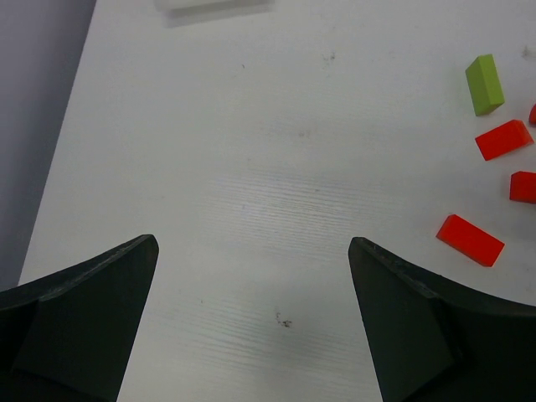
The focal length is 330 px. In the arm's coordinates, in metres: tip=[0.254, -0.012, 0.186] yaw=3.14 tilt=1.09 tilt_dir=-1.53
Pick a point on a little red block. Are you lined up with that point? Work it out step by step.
Little red block: at (523, 180)
Where the gripper would land if lowered straight down: (274, 260)
Offset right in the picture ≈ 0.228 m
Offset up in the picture ≈ 0.069 m
Picture right, in the arm's axes = (cos(yaw), sin(yaw)) = (cos(3.14), sin(3.14)) = (-1.000, 0.002)
Picture up, in the arm's axes = (-sin(yaw), cos(yaw)) = (-0.002, -1.000)
Move = offset right · picture right + offset up · picture up = 0.228 · (-1.000, 0.002) + 0.069 · (-0.002, -1.000) = (-0.228, -0.069) m
Target = tip + move = (0.254, -0.012) + (-0.228, -0.069) = (0.026, -0.081) m
Distance to move = √((-0.228)² + (-0.069)²) = 0.238 m
Lined up (within 0.02 m)? 0.238 ≥ 0.02, so no
